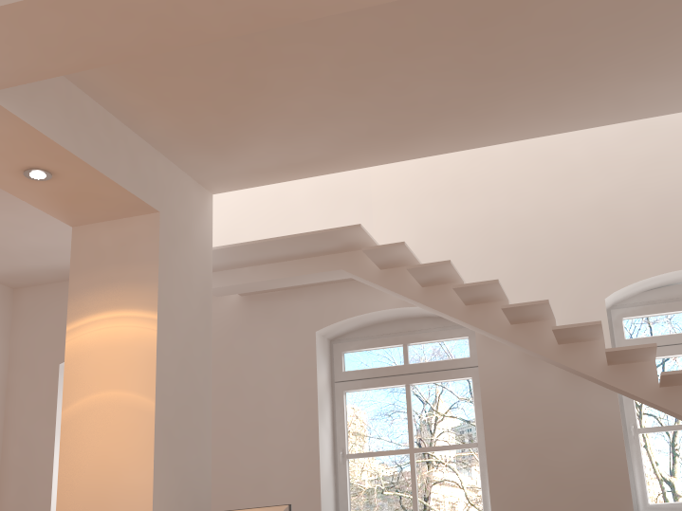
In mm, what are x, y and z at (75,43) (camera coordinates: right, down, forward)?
(-1100, -880, 3608)

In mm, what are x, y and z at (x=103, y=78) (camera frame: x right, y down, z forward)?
(-1259, -942, 4610)

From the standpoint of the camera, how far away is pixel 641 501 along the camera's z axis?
5.94 m

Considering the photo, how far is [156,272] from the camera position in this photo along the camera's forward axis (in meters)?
5.20

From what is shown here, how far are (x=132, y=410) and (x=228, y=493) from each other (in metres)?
1.98

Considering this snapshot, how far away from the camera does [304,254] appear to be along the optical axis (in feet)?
20.4

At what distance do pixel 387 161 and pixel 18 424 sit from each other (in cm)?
420

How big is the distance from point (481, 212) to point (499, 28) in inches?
101

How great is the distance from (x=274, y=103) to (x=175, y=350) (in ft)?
5.34

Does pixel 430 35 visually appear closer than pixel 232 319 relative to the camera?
Yes

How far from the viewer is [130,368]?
5059 mm

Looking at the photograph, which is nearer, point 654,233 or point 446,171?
point 654,233

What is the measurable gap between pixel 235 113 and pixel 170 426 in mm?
1894

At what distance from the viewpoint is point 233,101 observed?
4881mm

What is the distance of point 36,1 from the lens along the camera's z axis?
334 cm

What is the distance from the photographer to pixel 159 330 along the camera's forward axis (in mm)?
5109

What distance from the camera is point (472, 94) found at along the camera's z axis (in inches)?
192

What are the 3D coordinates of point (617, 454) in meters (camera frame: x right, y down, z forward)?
(1.95, 1.41, 5.79)

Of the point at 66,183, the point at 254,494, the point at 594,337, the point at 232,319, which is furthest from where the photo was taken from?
the point at 232,319

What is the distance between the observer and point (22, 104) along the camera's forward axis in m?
4.22

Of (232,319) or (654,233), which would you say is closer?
(654,233)

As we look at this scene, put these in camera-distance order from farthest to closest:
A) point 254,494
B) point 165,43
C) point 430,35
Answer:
point 254,494 → point 430,35 → point 165,43

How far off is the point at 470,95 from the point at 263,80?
1.20 m
